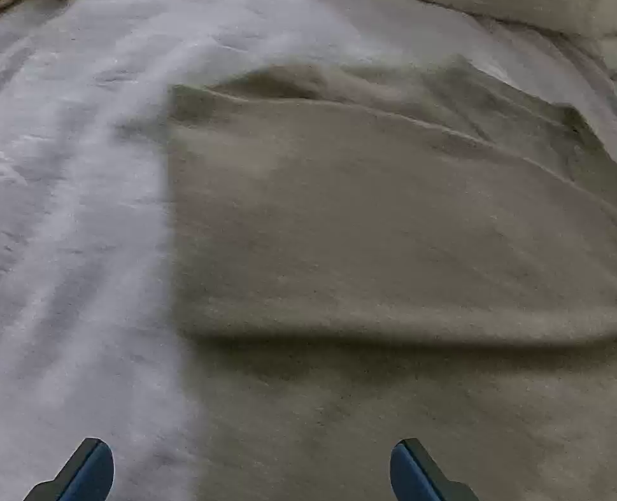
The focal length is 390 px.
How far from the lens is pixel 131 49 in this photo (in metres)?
0.25

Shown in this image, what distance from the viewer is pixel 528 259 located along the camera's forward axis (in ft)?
0.69

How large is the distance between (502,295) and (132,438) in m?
0.20

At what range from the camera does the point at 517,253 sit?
0.21 m

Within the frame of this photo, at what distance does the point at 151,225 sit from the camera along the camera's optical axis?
18.7 cm

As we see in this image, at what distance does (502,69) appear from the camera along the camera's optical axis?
30.4 centimetres

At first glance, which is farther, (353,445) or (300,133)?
(300,133)

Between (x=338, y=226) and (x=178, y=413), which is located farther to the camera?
(x=338, y=226)

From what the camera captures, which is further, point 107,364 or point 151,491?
point 107,364

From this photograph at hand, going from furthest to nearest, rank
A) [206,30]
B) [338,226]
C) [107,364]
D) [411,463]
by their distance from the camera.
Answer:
[206,30]
[338,226]
[107,364]
[411,463]

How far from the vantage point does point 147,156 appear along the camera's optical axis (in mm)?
208

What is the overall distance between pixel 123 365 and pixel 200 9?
288 millimetres

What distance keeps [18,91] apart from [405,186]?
0.928ft

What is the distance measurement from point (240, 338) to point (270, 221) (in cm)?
5.8

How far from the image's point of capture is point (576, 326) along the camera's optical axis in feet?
0.66

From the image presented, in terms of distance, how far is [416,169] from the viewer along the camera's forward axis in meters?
0.22

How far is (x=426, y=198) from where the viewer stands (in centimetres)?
21.1

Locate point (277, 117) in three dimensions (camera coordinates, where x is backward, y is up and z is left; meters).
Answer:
(-0.225, 0.081, 0.016)

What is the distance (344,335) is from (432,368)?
0.05 m

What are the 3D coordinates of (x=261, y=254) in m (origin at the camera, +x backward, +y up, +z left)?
(-0.179, -0.002, 0.022)

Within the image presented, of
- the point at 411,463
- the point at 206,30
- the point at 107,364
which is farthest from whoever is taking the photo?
the point at 206,30

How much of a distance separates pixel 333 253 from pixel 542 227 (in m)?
0.15

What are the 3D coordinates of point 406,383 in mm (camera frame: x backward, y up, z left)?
(-165, -58, -46)
